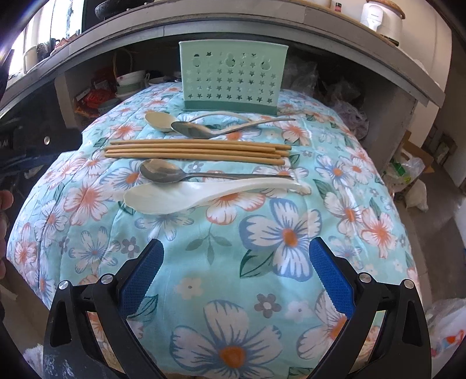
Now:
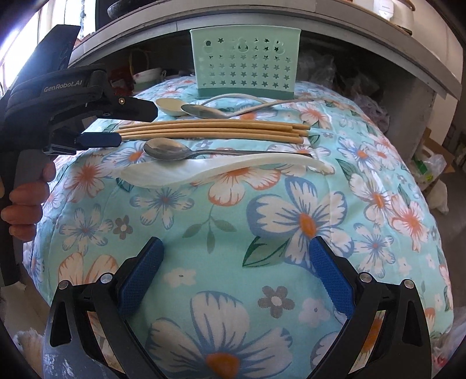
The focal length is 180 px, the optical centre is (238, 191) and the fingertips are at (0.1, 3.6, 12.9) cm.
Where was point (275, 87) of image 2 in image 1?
[259, 101]
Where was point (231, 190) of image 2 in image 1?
[225, 212]
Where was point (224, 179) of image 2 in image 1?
[219, 203]
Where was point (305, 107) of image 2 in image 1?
[288, 124]
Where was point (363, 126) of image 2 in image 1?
[340, 140]
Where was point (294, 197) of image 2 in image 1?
[278, 216]
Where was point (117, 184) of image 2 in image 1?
[119, 207]
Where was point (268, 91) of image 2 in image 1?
[252, 105]
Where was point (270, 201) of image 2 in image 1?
[257, 221]
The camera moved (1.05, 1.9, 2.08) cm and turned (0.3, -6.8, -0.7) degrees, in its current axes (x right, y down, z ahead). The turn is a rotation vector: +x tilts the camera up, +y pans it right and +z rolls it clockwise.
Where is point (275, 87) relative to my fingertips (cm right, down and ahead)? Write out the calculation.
Match in image 1: (259, 101)
Lens distortion: too large to triangulate
Depth ≈ 26.1 cm
Right of the camera ≈ 6.3 cm
Down from the camera ≈ -17.5 cm
Offset = (right, down, depth) − fingertips = (6.3, -17.5, 26.1) − (0.1, 3.6, 12.9) = (6.2, -21.1, 13.2) cm
Between the fingers? no
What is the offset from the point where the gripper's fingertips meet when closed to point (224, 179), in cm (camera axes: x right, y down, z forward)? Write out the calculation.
Match in image 1: (219, 203)
Lens distortion: small
Corrected for the turn = (219, 203) rotated by (-0.3, 6.8, 0.7) degrees = (240, 204)
Disparity in y = 204 − 179 = 25 px
Pixels from centre = 204 − 191 = 13 px
Depth = (focal length × move down − pixels from centre × move ahead) ÷ disparity = (180 × 1.9 − 13 × 2.08) ÷ 25 = (342 − 27.04) ÷ 25 = 314.96 ÷ 25 = 12.6 cm
Right of the camera = (x − centre x) × depth ÷ focal length = (224 − 238) × 12.6 ÷ 180 = -1.0 cm
Down from the camera = (y − centre y) × depth ÷ focal length = (179 − 191) × 12.6 ÷ 180 = -0.8 cm
Offset = (right, down, depth) − fingertips = (-1.0, -0.8, 12.6) − (0.1, 3.6, 12.9) = (-1.1, -4.4, -0.3) cm
Between the fingers? no
